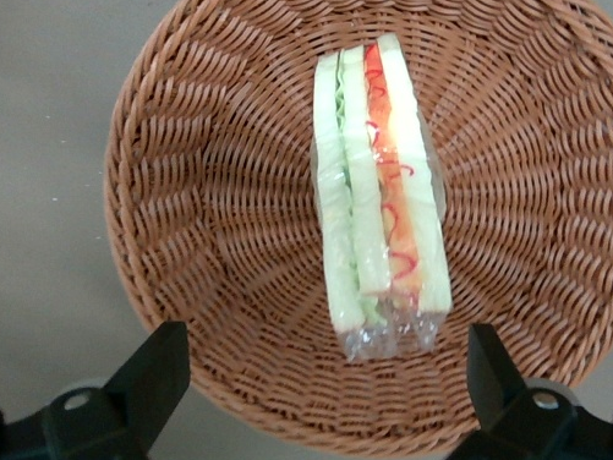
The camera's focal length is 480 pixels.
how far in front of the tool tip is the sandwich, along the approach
Approximately 40 mm
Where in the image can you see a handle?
No handle in view
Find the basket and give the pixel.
(191, 110)
